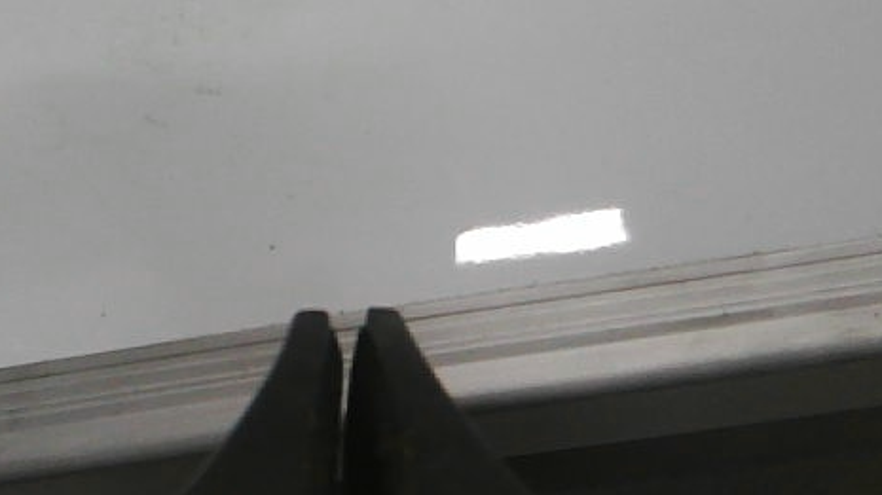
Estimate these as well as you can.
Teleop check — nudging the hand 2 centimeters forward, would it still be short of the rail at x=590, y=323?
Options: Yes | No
Yes
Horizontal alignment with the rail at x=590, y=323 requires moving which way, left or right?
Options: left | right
right
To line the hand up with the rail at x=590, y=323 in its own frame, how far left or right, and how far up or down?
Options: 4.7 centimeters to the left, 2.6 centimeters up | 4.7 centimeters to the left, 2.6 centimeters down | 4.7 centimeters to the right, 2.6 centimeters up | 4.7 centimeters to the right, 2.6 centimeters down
4.7 centimeters to the right, 2.6 centimeters down
